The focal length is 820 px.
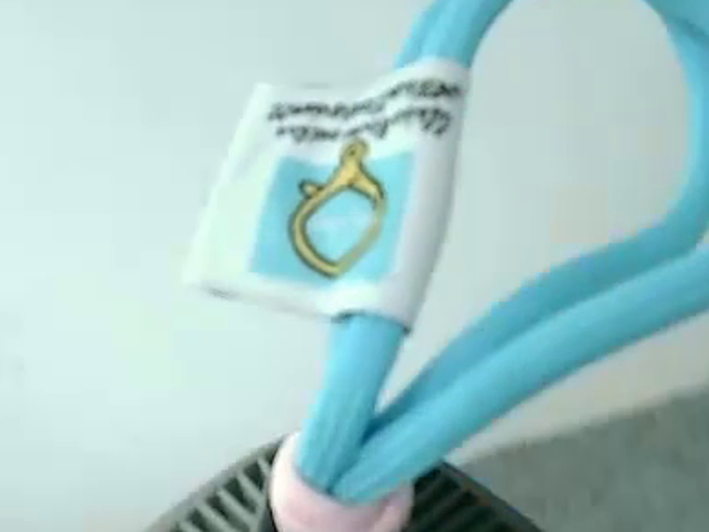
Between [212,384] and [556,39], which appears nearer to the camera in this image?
[556,39]

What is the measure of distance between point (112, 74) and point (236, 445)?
0.267m

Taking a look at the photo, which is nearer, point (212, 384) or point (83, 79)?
point (83, 79)

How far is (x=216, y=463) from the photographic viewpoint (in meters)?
0.576

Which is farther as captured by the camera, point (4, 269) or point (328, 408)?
point (4, 269)

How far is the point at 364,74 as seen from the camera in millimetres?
398

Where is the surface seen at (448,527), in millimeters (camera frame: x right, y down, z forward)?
(12, 32, 99)

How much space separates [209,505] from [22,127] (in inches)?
14.36

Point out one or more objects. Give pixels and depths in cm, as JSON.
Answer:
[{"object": "pink bead", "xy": [340, 527], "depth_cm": 10.2}]

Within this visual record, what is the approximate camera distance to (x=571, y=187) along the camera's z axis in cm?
43.0

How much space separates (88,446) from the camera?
22.76 inches

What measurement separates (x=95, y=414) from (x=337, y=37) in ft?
1.019

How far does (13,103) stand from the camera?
417mm

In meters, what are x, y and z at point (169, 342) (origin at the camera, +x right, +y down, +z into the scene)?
(-0.114, 0.047, 0.512)

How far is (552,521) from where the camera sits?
1.494 feet

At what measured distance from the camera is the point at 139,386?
1.759 feet

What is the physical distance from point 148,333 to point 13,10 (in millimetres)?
199

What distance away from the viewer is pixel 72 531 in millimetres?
642
